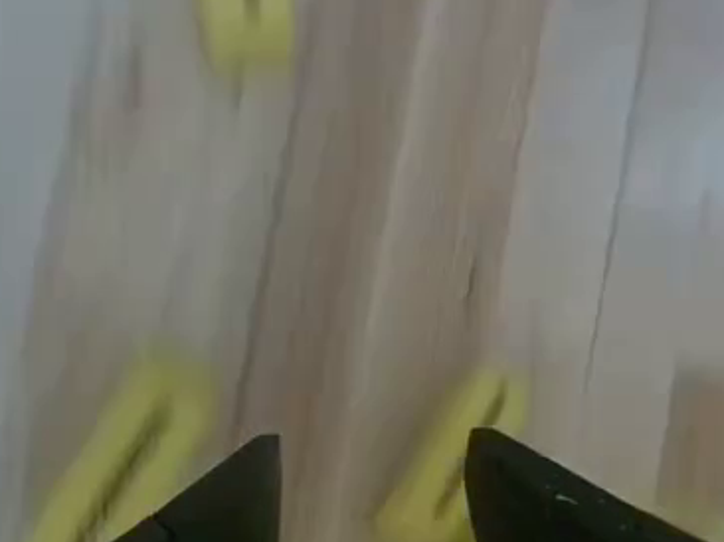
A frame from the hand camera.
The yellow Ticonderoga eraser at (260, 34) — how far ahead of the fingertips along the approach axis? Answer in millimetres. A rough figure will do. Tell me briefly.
Something like 93 mm.

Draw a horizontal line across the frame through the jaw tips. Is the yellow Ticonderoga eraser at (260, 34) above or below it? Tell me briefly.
In the frame, the yellow Ticonderoga eraser at (260, 34) is above the jaw tips.

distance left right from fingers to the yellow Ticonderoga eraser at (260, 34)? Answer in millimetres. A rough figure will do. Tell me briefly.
Best guess: 27 mm to the left.

